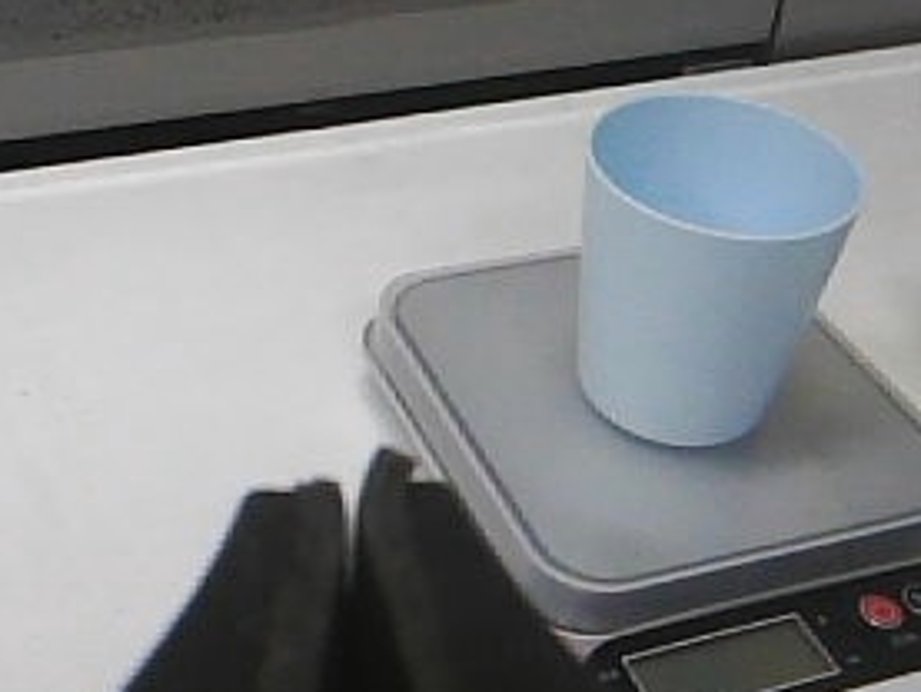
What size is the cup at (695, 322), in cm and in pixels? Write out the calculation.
Actual span ≈ 10.1 cm
Edges: (671, 445), (739, 102)
Apparent span = sqrt((739 - 671)^2 + (445 - 102)^2) = 350 px
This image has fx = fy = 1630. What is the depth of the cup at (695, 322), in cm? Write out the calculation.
Distance = focal length * actual span / apparent span = 1630 * 10.1 / 350 = 47.0 cm
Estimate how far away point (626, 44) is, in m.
0.74
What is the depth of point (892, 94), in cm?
74.1
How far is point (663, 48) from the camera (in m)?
0.75
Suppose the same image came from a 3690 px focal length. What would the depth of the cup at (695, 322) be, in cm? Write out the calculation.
Distance = focal length * actual span / apparent span = 3690 * 10.1 / 350 = 106.5 cm
